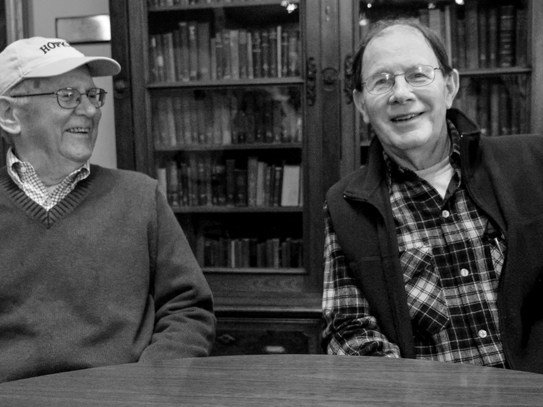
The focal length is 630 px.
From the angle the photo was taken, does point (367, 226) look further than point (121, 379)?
Yes

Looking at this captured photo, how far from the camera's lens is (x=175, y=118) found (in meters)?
2.70

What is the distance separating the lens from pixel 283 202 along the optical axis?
2637mm

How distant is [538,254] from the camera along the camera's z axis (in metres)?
1.27

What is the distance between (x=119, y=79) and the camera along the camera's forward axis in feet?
8.33

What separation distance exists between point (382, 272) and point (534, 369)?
35 cm

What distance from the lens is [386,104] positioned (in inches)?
55.2

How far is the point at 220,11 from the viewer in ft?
8.70

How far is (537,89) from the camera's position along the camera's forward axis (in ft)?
7.74

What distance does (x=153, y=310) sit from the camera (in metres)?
1.45

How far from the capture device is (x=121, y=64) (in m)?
2.53

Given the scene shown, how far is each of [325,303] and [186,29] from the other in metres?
1.71

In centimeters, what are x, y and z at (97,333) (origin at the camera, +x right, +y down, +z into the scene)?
(-37, 28, 135)

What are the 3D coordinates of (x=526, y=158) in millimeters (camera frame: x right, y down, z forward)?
(554, -98, 1361)

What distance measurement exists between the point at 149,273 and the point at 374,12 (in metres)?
1.59

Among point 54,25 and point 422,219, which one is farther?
point 54,25

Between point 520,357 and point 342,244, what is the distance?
0.42m

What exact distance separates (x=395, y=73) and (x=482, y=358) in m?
0.64

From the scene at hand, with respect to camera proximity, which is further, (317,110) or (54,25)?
(54,25)

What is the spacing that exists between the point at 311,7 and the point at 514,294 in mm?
1555

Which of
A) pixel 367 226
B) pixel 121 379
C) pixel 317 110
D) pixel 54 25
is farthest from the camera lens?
pixel 54 25

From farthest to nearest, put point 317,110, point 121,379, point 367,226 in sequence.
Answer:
point 317,110
point 367,226
point 121,379

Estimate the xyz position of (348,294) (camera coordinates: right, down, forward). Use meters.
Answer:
(0.16, 0.20, 1.35)
